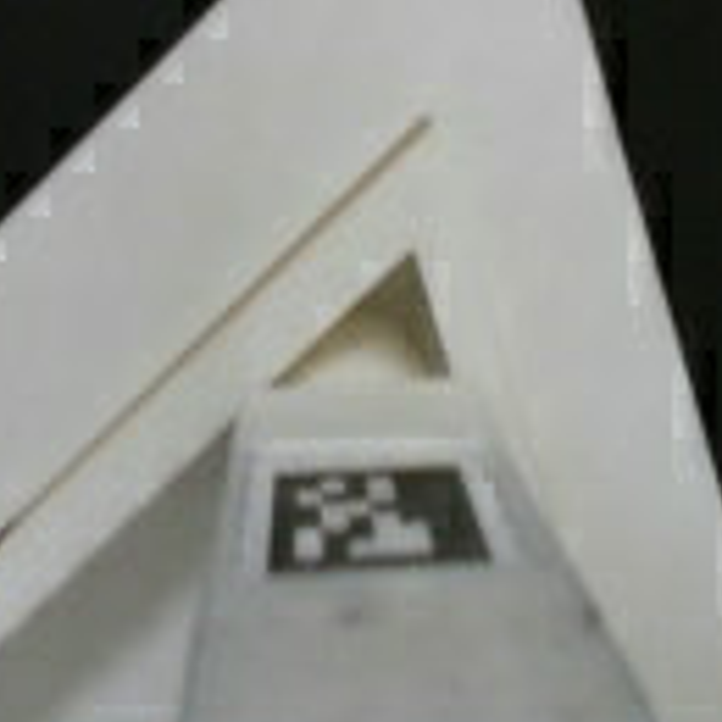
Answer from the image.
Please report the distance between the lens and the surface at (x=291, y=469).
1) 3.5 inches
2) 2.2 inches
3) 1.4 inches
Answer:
1
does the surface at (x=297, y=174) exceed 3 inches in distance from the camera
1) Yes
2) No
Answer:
1
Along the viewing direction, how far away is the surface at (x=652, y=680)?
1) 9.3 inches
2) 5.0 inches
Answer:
2
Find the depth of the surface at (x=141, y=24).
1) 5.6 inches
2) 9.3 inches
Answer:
1
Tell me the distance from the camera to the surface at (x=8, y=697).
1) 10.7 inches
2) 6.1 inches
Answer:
2
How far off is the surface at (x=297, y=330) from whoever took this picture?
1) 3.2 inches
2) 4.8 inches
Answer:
2
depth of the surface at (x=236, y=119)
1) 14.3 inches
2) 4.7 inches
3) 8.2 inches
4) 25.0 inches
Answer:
2
